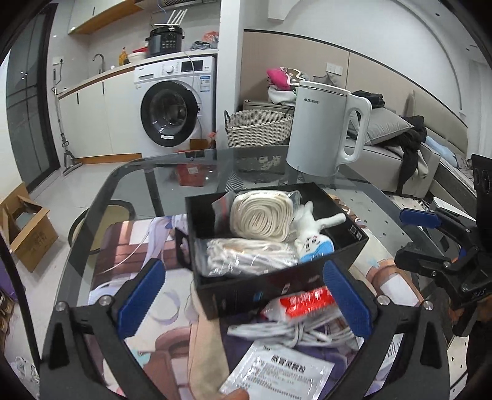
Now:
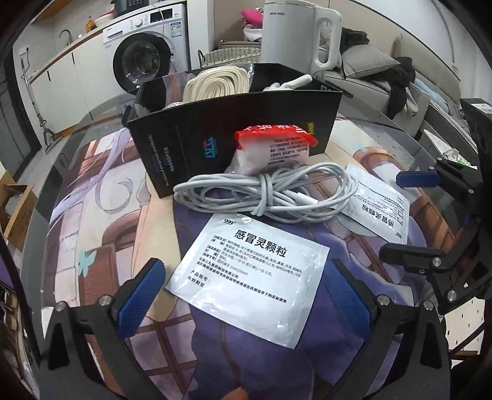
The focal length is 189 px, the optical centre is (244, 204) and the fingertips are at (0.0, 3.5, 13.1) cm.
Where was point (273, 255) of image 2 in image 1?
[296, 372]
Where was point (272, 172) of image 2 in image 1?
[303, 321]
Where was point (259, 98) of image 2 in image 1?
[303, 267]
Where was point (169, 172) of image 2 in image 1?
[221, 310]
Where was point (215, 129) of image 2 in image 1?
[264, 287]
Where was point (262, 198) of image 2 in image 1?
[294, 338]
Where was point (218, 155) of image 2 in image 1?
[262, 299]
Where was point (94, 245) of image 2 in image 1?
[147, 348]
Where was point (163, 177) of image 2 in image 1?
[215, 312]
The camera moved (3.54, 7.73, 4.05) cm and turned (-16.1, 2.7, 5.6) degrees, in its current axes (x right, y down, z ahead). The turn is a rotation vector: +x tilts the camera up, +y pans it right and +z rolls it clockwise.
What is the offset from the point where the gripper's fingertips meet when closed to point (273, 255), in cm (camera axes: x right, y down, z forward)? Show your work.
Same point in image 1: (296, 372)
Lens distortion: too large to triangulate
Depth ≈ 11.6 cm
Right of the camera = (x − centre x) × depth / focal length = (273 − 244) × 11.6 / 189 = 1.8 cm
Down from the camera = (y − centre y) × depth / focal length = (255 − 204) × 11.6 / 189 = 3.1 cm
From the fingertips = (right, down, depth) − fingertips = (1.8, 3.1, 11.6) − (0.0, 3.5, 13.1) = (1.8, -0.4, -1.5) cm
Between the fingers? yes
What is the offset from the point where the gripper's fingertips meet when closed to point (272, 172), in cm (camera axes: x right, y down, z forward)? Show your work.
Same point in image 1: (303, 321)
Lens distortion: too large to triangulate
Depth ≈ 12.5 cm
Right of the camera = (x − centre x) × depth / focal length = (272 − 244) × 12.5 / 189 = 1.9 cm
Down from the camera = (y − centre y) × depth / focal length = (172 − 204) × 12.5 / 189 = -2.1 cm
From the fingertips = (right, down, depth) − fingertips = (1.9, -2.1, 12.5) − (0.0, 3.5, 13.1) = (1.9, -5.6, -0.6) cm
Between the fingers? no
